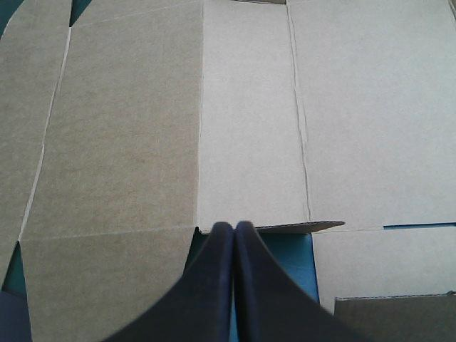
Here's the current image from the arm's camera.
Question: depth from camera for the box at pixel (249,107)
(Unit: metres) Answer in a sentence.
Answer: I'd estimate 0.368 m.

Question: can u tell if the box is left or right of gripper
Answer in a sentence.
Answer: That's right.

